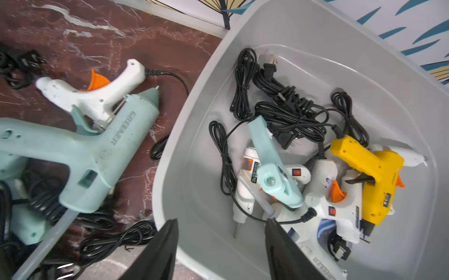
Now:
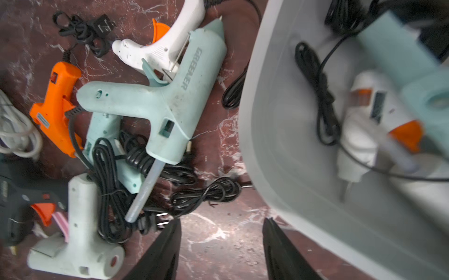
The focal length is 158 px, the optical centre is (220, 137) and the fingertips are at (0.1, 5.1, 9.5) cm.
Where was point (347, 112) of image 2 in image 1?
[239, 172]
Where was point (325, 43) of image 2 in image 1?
[230, 122]
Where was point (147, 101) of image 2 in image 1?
[70, 149]
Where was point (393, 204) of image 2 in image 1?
[264, 238]
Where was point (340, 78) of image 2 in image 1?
[238, 147]
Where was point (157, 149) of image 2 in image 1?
[73, 199]
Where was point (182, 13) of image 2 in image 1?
[123, 74]
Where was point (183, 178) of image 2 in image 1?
[99, 224]
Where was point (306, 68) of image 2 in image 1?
[215, 138]
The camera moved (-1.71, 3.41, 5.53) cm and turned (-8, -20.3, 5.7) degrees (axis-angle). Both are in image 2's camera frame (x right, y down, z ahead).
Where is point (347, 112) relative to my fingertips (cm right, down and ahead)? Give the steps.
Match in image 1: (239, 172)
Lens distortion: small
Corrected for the turn = (239, 172) rotated by (8, 20.3, -5.7) degrees = (303, 147)
Parallax in x = 303 - 347 = -44 px
Pixels from centre = 303 - 220 = 83 px
Depth = (focal length * move right - pixels from centre * move ahead) / parallax = (158 * (-1.71) - 83 * 5.53) / (-44) = (-270.18 - 458.99) / (-44) = -729.17 / (-44) = 16.6 cm
Right of the camera ≈ 13.4 cm
Down from the camera ≈ -2.4 cm
From the fingertips = (right, down, depth) - fingertips = (13.4, -2.4, 16.6) - (0.1, 5.1, 9.5) = (13.3, -7.5, 7.1) cm
Would the fingertips close on that exact spot? no
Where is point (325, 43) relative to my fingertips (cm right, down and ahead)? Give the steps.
Match in image 1: (230, 122)
Lens distortion: small, but non-square pixels can throw off triangulation
Estimated depth ≈ 17.3 cm
Right of the camera ≈ 11.5 cm
Down from the camera ≈ -9.6 cm
From the fingertips = (right, down, depth) - fingertips = (11.5, -9.6, 17.3) - (0.1, 5.1, 9.5) = (11.4, -14.7, 7.8) cm
Would the fingertips close on that exact spot? no
